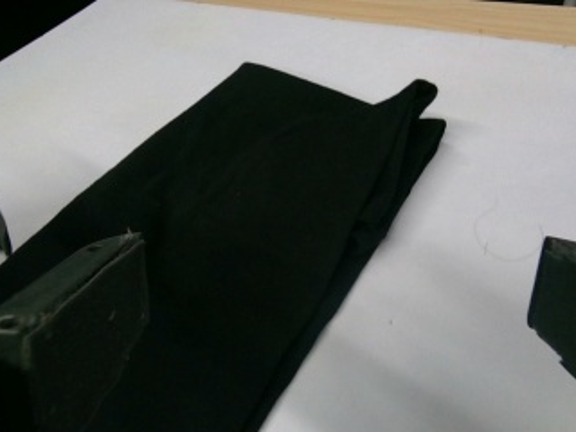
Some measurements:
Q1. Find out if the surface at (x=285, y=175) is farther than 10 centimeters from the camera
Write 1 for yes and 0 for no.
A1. 1

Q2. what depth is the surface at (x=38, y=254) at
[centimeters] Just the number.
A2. 25.8

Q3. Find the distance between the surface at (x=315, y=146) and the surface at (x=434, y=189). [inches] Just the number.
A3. 3.0

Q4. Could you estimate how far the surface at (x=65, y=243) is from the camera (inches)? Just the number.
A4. 10.2

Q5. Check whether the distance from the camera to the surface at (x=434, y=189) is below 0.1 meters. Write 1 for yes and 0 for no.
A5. 0

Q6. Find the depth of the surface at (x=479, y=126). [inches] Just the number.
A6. 9.5

